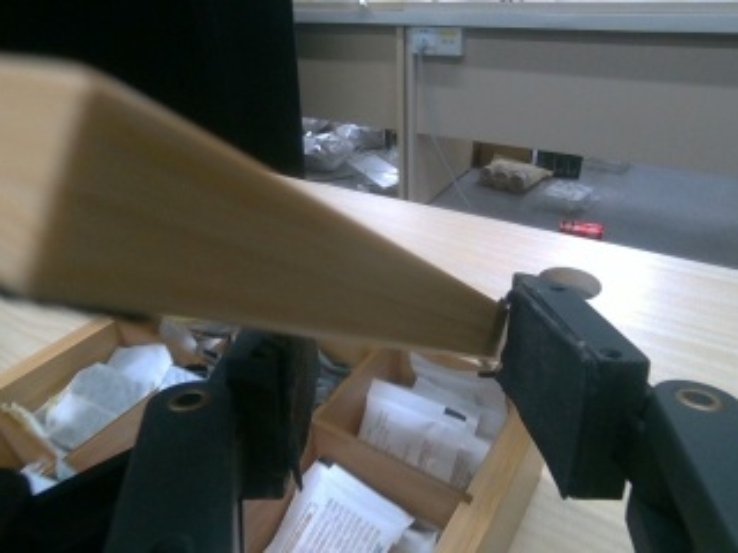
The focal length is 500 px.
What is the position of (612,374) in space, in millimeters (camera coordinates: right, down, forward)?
(34, 14, 69)

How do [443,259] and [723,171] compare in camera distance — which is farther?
[723,171]

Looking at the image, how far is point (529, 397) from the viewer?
87mm

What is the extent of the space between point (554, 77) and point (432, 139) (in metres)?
0.507

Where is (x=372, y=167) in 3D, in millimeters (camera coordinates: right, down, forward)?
(15, -481, 2209)

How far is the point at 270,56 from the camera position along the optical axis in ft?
4.143

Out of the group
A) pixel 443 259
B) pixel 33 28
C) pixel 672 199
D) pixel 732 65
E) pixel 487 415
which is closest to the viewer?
pixel 487 415

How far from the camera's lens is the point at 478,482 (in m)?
0.178

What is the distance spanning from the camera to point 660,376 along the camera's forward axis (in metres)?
0.318

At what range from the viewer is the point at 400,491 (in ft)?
0.629

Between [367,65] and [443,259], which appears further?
[367,65]

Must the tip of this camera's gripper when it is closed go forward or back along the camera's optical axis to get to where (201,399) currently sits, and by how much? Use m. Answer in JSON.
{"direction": "back", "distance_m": 0.045}

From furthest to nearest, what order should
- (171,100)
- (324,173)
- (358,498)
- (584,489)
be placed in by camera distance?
(324,173), (171,100), (358,498), (584,489)

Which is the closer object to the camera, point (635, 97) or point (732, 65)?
point (732, 65)

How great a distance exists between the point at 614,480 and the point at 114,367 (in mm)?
246

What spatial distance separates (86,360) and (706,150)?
60.58 inches

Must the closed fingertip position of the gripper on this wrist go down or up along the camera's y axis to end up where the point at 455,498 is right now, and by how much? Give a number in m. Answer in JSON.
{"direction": "down", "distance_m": 0.071}

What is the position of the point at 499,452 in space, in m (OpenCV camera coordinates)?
(0.049, 0.066, 0.188)

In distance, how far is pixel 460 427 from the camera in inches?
8.48

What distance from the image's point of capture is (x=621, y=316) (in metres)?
0.370

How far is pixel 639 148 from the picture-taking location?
1404 mm

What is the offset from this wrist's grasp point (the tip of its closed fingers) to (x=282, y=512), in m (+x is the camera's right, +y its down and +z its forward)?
(-0.043, 0.089, 0.089)

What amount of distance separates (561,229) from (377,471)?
1.672m

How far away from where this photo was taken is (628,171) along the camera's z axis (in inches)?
84.16

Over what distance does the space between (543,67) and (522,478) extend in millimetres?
1468

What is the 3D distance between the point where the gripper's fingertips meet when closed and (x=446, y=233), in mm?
388

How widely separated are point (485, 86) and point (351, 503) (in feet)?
5.076
